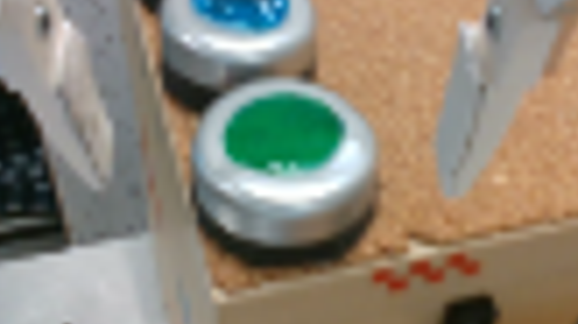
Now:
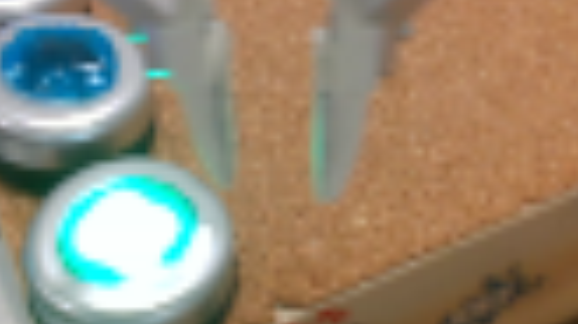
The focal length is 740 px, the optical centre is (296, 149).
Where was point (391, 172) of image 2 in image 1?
[536, 142]
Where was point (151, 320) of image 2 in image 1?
[293, 212]
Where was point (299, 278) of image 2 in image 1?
[435, 217]
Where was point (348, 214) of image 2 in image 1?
[489, 171]
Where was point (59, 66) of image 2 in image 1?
[239, 2]
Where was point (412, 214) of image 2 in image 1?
[554, 180]
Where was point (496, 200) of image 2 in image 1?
out of view
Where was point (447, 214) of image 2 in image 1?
out of view
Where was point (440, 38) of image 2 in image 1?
out of view
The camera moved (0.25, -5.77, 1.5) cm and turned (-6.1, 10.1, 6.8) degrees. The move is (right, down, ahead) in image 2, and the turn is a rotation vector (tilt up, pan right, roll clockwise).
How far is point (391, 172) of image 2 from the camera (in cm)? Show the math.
Same point in image 1: (536, 142)
Lens distortion: small
With the camera's turn undone = (536, 142) rotated by (6.1, -10.1, -6.8) degrees = (393, 45)
Parallax in y = 45 − 172 = -127 px
Pixels from centre = 45 − 149 = -104 px
Depth = (focal length × move down − pixels from centre × move ahead) / parallax = (740 × (-5.77) − (-104) × 1.5) / (-127) = (-4269.8 − (-156)) / (-127) = -4113.8 / (-127) = 32.4 cm
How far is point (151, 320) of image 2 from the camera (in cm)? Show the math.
Same point in image 1: (293, 212)
Lens distortion: small
With the camera's turn undone = (293, 212) rotated by (6.1, -10.1, -6.8) degrees = (164, 141)
Parallax in y = 141 − 320 = -179 px
Pixels from centre = 141 − 149 = -8 px
Depth = (focal length × move down − pixels from centre × move ahead) / parallax = (740 × (-5.77) − (-8) × 1.5) / (-179) = (-4269.8 − (-12)) / (-179) = -4257.8 / (-179) = 23.8 cm
